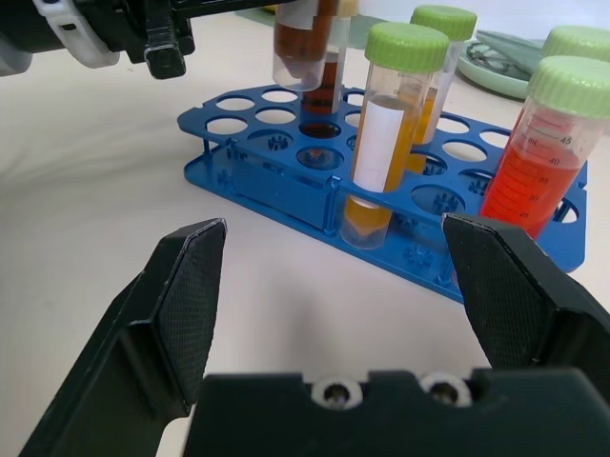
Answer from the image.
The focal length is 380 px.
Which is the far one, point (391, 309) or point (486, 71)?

point (486, 71)

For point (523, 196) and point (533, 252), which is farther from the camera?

point (523, 196)

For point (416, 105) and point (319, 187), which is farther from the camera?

point (319, 187)

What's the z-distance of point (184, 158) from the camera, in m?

0.277

